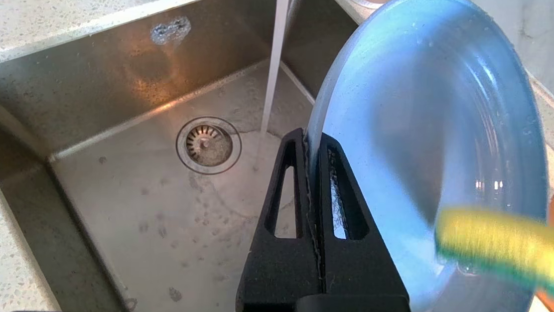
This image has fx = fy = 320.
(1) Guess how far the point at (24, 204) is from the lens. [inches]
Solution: About 12.4 in
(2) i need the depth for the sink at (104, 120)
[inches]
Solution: About 19.7 in
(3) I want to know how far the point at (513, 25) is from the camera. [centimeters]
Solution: About 40.9 cm
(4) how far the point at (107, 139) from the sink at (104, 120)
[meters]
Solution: About 0.033 m
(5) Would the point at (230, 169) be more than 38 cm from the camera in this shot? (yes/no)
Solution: Yes
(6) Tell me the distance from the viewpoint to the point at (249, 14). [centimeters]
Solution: About 51.6 cm
